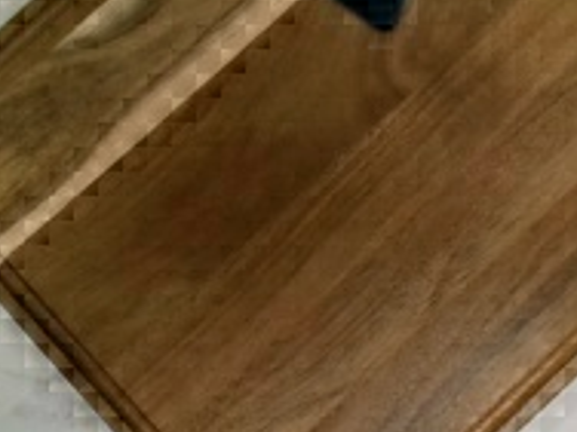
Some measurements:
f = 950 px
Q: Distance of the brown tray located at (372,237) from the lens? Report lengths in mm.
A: 446
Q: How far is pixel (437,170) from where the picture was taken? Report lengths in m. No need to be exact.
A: 0.45
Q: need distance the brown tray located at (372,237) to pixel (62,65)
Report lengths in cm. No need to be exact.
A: 18
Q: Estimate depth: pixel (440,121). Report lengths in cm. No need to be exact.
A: 45
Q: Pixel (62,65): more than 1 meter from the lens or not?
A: No.
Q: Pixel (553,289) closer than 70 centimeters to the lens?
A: Yes.
